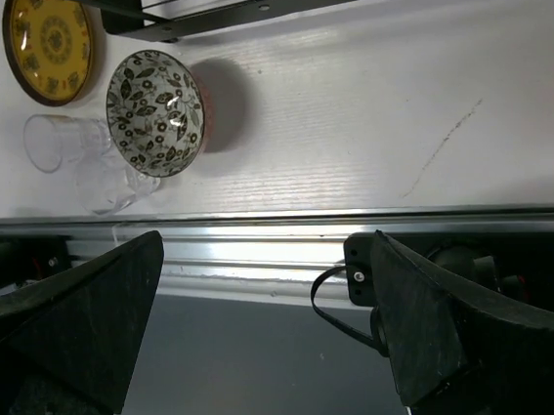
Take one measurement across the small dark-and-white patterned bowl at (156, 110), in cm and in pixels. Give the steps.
Real size ≈ 11.2 cm
Edge pixels: (114, 72), (196, 154)
Size in the image = sqrt((196 - 114)^2 + (154 - 72)^2) = 116 px
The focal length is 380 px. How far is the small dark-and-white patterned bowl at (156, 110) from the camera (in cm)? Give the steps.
Depth = focal length * real size / size in the image = 380 * 11.2 / 116 = 36.7 cm
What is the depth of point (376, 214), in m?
0.35
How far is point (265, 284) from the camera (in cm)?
41.7
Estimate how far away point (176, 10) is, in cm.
38.1
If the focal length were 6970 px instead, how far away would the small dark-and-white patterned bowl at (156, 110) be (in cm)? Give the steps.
Depth = focal length * real size / size in the image = 6970 * 11.2 / 116 = 673.0 cm
